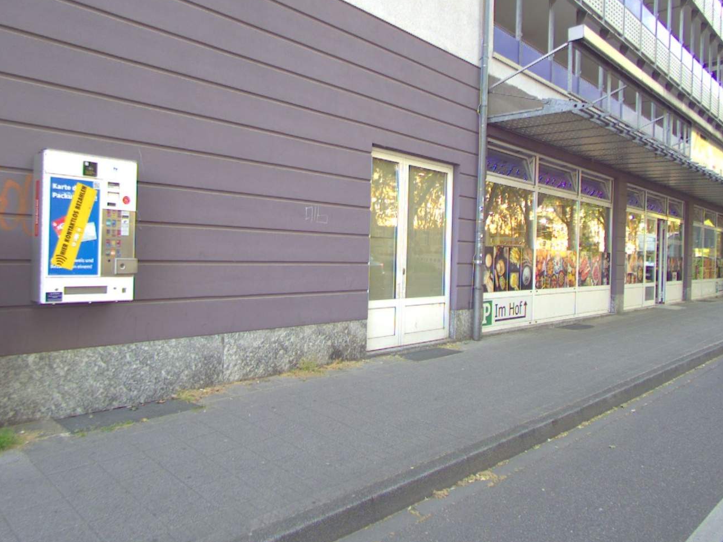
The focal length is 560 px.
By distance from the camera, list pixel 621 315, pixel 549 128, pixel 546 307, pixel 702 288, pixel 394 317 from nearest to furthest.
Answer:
pixel 394 317, pixel 549 128, pixel 546 307, pixel 621 315, pixel 702 288

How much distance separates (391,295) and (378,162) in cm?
163

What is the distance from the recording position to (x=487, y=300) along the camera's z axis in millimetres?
8998

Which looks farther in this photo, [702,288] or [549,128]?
[702,288]

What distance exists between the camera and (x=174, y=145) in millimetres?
4577

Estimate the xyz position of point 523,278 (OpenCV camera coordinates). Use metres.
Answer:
(2.71, 0.12, 9.80)

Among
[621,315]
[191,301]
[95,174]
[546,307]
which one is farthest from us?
[621,315]

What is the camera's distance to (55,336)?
12.8ft

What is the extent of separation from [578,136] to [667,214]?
8.16 m

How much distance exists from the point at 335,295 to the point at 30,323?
10.4ft

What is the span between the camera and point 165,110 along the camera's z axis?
14.7 feet

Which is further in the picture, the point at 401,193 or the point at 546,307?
the point at 546,307

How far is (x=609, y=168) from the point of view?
12.5 m

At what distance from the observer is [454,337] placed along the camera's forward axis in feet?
26.5

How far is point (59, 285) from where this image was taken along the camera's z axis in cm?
367

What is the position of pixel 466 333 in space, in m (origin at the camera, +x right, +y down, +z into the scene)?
(1.49, 0.86, 8.28)

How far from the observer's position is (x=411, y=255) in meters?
7.48

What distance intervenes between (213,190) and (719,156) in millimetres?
13828

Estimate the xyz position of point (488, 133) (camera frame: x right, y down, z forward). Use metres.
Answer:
(1.85, -1.96, 8.40)

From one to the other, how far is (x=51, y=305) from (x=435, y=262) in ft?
17.1

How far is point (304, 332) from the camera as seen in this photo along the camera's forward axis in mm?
5850

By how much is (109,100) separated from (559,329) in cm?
816

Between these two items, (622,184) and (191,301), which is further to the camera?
(622,184)
